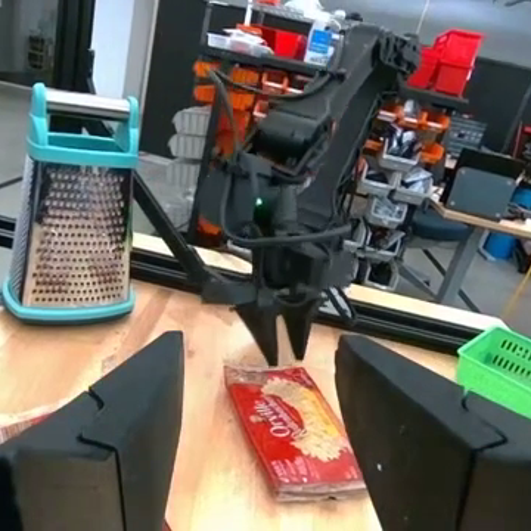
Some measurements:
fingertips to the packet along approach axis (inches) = 11.2
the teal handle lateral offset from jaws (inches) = left: 5.8
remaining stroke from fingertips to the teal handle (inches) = 16.3
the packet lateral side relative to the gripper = right
